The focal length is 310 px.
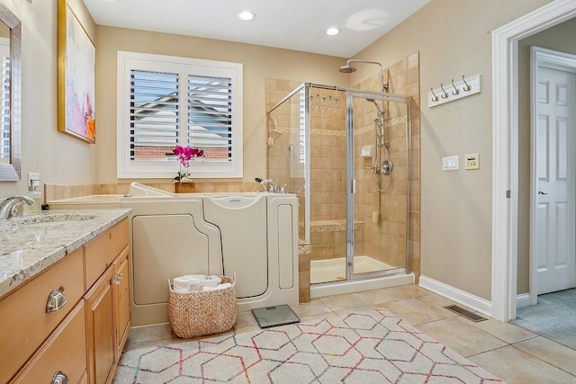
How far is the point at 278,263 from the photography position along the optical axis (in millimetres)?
2510

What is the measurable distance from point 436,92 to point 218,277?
2.48 metres

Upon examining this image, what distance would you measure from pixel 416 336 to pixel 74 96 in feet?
10.0

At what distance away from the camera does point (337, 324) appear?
7.30 feet

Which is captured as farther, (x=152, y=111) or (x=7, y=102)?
(x=152, y=111)

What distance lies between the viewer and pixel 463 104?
257 cm

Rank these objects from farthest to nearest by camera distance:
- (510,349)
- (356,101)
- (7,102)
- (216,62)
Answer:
(216,62) > (356,101) > (510,349) > (7,102)

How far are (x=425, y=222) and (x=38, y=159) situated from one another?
10.1 feet

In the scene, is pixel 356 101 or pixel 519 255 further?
pixel 356 101

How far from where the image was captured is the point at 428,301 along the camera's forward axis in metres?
2.65

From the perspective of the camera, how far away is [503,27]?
7.34ft

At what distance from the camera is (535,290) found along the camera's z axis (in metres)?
2.54

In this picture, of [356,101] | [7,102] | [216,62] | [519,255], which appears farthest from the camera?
[216,62]

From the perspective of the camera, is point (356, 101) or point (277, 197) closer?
point (277, 197)

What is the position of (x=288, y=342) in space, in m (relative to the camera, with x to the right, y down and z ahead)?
(0.00, 0.95, 1.98)

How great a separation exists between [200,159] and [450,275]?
2.75 metres

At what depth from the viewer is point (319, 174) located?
3072 mm

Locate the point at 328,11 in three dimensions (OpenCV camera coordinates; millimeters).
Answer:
(395, -1747, 3008)

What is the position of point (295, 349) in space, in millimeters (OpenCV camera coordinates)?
(46, 956, 1892)

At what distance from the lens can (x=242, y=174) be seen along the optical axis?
3639 mm

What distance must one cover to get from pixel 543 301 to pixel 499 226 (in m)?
0.96

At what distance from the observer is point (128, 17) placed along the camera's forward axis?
3.07 m

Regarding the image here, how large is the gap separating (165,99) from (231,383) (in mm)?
2862
